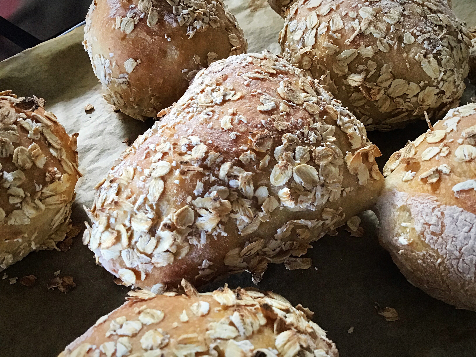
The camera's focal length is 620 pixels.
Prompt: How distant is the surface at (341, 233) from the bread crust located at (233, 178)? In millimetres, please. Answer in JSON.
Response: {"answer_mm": 73}

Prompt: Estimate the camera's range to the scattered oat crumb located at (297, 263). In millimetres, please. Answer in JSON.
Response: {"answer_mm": 247}

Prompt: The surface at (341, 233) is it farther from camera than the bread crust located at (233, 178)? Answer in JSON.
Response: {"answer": true}

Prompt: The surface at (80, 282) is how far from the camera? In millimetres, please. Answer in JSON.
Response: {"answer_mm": 250}

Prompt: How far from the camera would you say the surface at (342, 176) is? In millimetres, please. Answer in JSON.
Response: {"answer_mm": 219}

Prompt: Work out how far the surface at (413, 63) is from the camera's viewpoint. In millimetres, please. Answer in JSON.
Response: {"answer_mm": 249}

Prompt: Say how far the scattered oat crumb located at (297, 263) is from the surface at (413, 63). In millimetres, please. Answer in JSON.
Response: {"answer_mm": 92}

